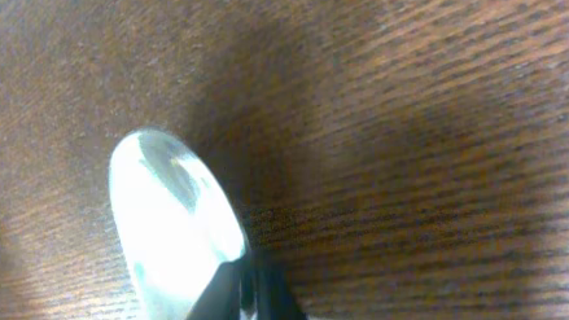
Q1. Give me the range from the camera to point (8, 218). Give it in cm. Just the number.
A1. 15.3

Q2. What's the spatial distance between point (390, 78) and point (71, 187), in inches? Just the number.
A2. 4.1

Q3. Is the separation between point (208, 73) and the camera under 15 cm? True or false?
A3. True.

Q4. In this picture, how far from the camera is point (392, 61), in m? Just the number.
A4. 0.077

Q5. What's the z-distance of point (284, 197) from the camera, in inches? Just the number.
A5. 3.7

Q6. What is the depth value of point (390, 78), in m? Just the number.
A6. 0.078

